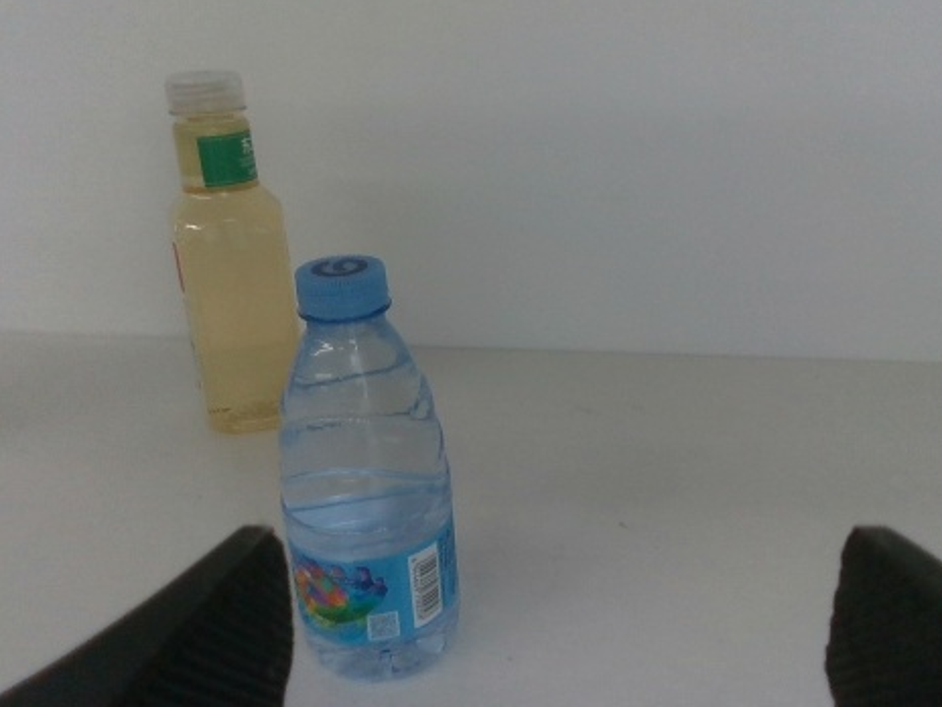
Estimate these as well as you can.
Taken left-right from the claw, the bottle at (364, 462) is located 6.1cm left.
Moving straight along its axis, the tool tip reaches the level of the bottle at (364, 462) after 18.7cm.
